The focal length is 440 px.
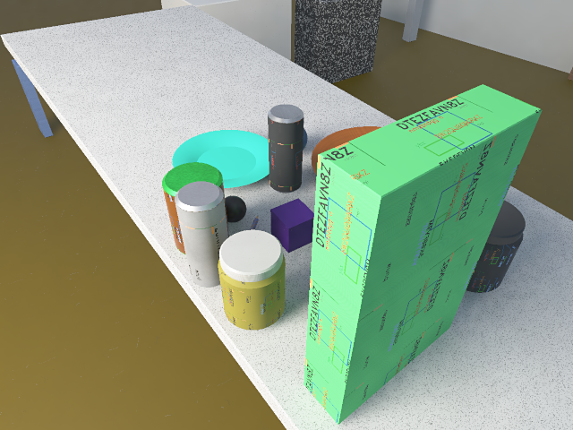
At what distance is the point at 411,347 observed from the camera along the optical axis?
0.46 metres

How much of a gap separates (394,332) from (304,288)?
191 mm

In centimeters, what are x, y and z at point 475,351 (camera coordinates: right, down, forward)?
(22.0, 15.9, 49.7)

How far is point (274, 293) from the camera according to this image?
1.597ft

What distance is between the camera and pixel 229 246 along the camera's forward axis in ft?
1.59

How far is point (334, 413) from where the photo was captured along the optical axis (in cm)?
43.3

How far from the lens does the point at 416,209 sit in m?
0.28

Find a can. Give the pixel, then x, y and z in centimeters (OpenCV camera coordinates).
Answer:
(286,147), at (0.0, -10.0, 65.5)

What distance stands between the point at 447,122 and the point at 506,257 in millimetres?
278

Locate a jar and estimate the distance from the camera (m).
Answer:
(252,279), 0.460 m

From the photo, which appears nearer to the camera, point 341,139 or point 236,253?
point 236,253

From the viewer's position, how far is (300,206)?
620mm

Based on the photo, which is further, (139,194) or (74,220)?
(74,220)

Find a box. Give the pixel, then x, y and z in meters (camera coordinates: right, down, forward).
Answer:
(404, 237), at (0.080, 0.016, 0.295)

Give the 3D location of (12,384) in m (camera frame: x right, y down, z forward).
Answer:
(-0.758, 0.472, 1.290)

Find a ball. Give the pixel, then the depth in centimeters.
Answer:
[235,209], 63.6 centimeters

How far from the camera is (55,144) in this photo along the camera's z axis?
221.3cm

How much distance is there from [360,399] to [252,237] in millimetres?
203

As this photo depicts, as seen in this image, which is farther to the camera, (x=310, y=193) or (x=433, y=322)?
(x=310, y=193)

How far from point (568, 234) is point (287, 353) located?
1.547 feet

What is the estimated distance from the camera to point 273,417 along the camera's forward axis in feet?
3.96
